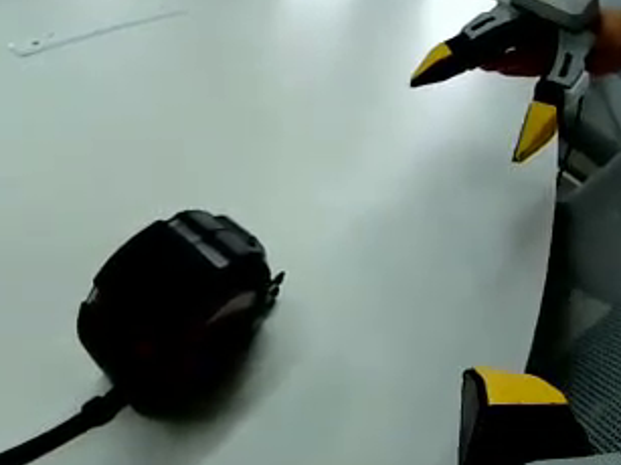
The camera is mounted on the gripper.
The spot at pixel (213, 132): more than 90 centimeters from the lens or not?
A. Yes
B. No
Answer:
B
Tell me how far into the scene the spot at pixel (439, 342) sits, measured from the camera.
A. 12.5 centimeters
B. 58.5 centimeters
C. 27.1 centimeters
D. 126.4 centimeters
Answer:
C
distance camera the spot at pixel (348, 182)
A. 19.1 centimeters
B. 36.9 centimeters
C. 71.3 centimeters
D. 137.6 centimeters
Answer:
B
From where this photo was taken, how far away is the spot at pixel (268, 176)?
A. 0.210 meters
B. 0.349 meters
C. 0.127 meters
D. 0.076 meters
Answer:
B
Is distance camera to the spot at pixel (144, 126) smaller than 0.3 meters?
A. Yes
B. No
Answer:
B
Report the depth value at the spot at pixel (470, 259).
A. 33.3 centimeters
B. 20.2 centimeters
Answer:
A
